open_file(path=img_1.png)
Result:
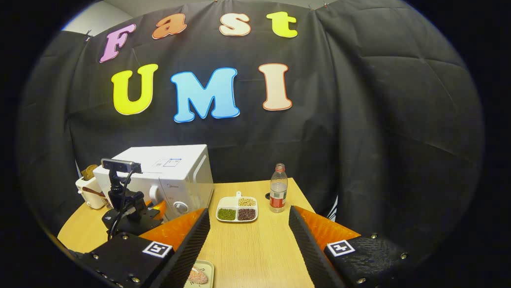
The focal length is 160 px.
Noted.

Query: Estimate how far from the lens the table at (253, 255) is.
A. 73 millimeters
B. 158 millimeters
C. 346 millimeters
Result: C
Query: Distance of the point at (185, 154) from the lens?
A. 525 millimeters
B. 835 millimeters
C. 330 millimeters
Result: A
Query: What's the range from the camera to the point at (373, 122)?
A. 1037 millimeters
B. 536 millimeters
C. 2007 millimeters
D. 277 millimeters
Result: B
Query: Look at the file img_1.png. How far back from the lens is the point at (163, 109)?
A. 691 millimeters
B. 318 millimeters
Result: A
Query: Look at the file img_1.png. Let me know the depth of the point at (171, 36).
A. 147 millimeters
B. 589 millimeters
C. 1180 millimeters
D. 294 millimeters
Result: B
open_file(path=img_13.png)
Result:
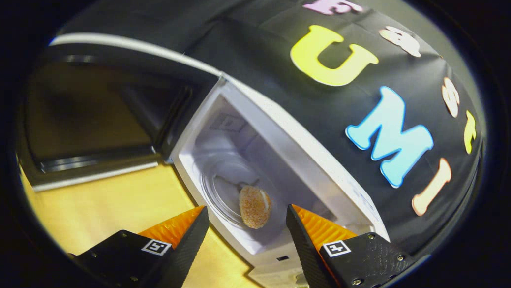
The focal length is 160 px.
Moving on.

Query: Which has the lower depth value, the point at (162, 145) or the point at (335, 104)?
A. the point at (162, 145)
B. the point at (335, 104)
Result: A
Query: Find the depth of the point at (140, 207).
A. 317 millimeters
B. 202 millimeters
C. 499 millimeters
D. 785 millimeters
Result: B
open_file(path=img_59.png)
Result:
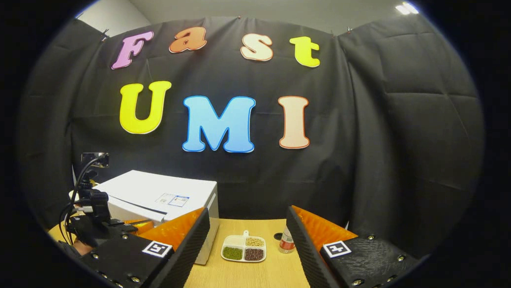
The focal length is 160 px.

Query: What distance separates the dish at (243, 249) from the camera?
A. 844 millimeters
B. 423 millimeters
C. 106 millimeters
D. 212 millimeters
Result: B
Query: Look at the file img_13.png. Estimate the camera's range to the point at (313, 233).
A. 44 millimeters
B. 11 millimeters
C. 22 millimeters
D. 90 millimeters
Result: D
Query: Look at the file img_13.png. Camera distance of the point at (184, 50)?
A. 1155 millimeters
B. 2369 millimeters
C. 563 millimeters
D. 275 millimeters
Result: C
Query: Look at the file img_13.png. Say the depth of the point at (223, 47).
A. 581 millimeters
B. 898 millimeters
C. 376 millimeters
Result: A
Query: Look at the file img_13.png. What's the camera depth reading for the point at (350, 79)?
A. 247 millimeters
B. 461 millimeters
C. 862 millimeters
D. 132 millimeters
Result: B
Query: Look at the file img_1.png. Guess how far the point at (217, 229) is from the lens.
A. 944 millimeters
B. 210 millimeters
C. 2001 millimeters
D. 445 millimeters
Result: D
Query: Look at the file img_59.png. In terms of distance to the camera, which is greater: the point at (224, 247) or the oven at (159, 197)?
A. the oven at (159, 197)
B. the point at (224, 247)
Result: B
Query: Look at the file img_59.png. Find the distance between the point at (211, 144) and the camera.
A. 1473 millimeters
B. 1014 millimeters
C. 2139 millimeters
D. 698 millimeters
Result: D
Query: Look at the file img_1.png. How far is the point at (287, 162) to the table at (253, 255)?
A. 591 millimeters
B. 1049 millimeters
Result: A
